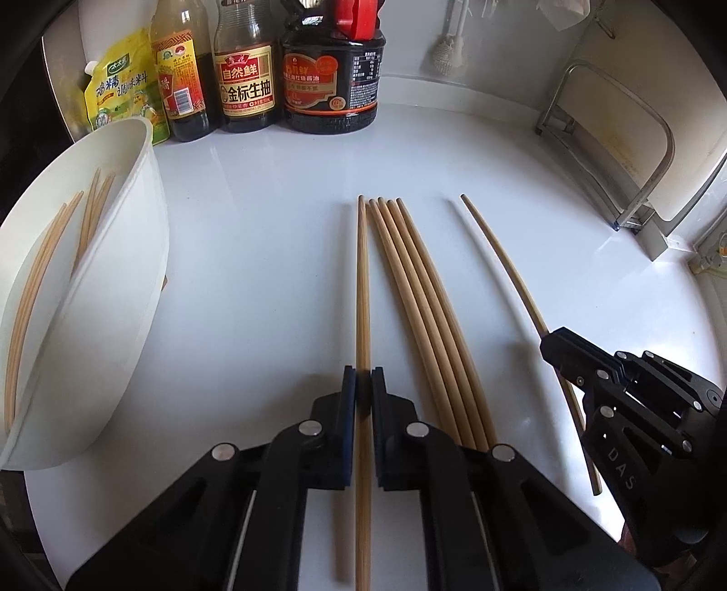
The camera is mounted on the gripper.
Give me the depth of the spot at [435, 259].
17.6 cm.

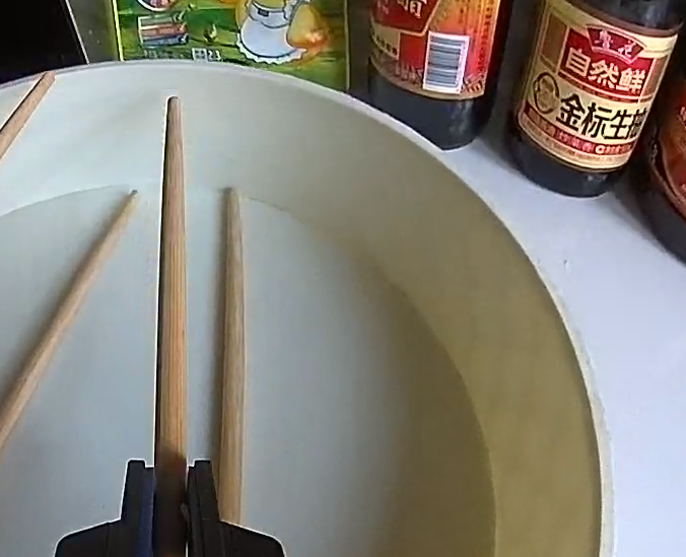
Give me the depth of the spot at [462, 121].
29.1 cm.

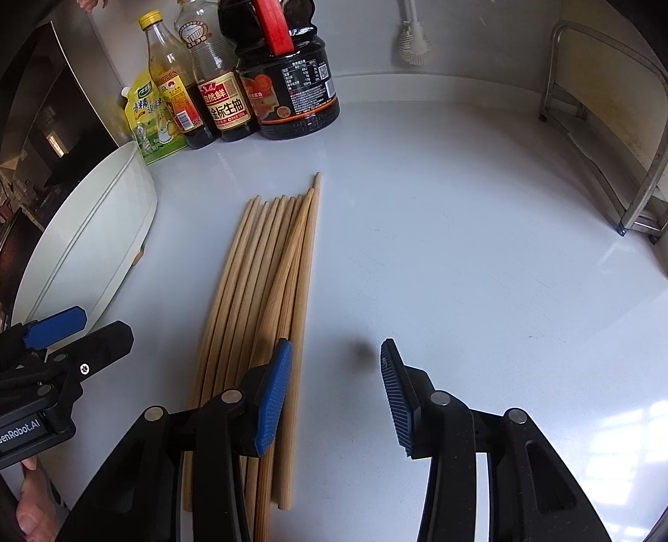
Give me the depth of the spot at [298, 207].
19.5 cm.

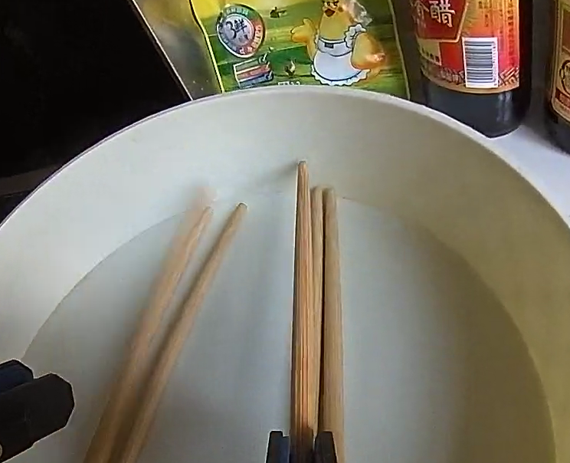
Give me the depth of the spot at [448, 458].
13.6 cm.

